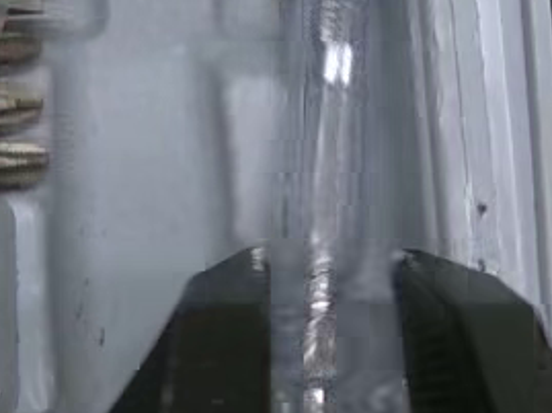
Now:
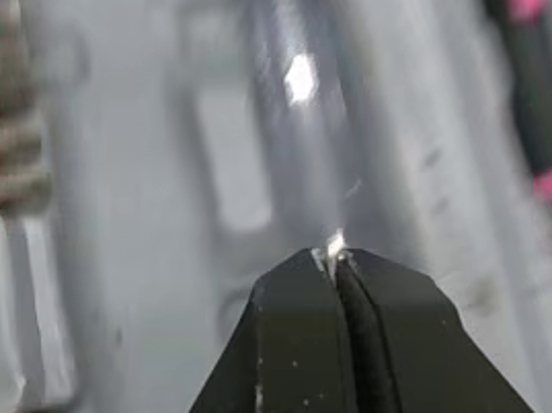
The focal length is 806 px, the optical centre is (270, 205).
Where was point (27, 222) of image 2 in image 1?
[18, 206]
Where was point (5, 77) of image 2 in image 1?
[9, 22]
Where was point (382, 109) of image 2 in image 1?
[440, 140]
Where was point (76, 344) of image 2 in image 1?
[55, 345]
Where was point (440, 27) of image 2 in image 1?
[514, 52]
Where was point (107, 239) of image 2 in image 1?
[104, 228]
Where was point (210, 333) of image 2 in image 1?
hidden
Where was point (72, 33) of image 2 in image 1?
out of view
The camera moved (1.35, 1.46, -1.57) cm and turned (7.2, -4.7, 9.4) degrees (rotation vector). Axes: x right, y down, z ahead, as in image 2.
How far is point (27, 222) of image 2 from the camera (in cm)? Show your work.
In image 1: (18, 206)
Lens distortion: small
Corrected for the turn = (18, 206) rotated by (-7.2, 4.7, -9.4) degrees = (98, 342)
Parallax in y = 342 − 222 = 120 px
Pixels from centre = 342 − 205 = 137 px
Depth = (focal length × move down − pixels from centre × move ahead) / parallax = (806 × 1.46 − 137 × (-1.57)) / 120 = (1176.76 − (-215.09)) / 120 = 1391.85 / 120 = 11.6 cm
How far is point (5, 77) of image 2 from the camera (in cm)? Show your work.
In image 1: (9, 22)
Lens distortion: small
Corrected for the turn = (9, 22) rotated by (-7.2, 4.7, -9.4) degrees = (67, 166)
Parallax in y = 166 − 77 = 89 px
Pixels from centre = 166 − 205 = -39 px
Depth = (focal length × move down − pixels from centre × move ahead) / parallax = (806 × 1.46 − (-39) × (-1.57)) / 89 = (1176.76 − 61.23) / 89 = 1115.53 / 89 = 12.5 cm
